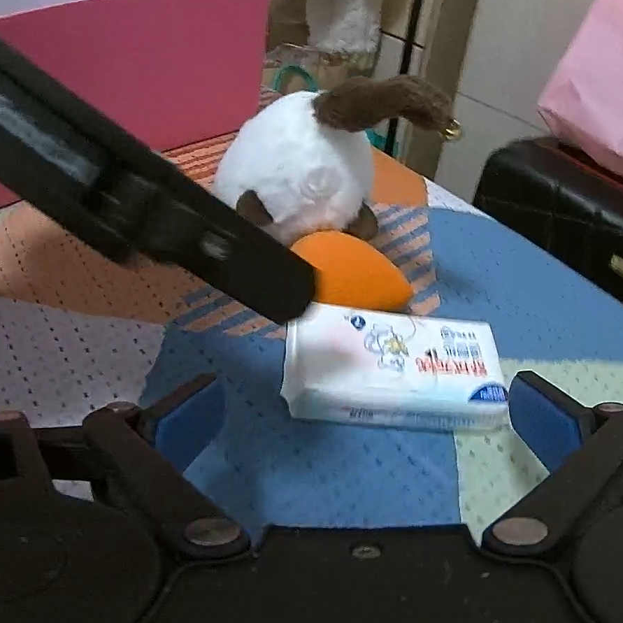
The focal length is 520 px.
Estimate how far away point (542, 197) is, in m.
0.732
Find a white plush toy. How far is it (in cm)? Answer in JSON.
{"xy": [297, 178], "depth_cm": 20.6}
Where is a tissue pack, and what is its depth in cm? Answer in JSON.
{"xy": [395, 370], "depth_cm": 18.0}
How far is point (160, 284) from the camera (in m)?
0.226
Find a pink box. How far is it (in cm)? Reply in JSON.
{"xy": [129, 59], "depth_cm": 26.0}
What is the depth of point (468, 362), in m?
0.189
